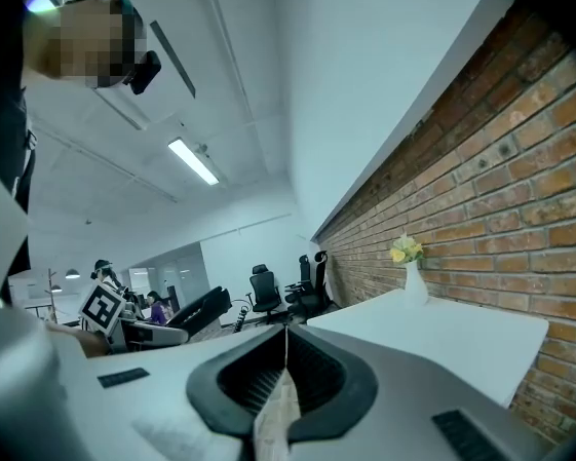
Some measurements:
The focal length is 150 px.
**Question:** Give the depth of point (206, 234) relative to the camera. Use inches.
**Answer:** 128.4 inches

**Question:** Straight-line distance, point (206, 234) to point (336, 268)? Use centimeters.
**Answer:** 280.2 centimeters

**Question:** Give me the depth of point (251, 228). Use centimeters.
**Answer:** 325.1 centimeters

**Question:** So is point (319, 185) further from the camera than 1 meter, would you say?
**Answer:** yes

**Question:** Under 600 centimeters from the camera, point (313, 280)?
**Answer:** yes

